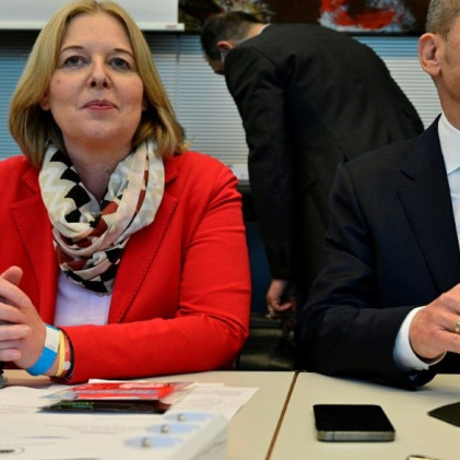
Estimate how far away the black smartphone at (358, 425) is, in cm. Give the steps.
Edge pixels: (314, 425), (393, 425)
True size across the view: about 8.8 cm
Size in pixels = 393 - 314 = 79 px
Focal length: about 850 px
Distance from the camera = focal length * true size / size in pixels = 850 * 8.8 / 79 = 94.7 cm
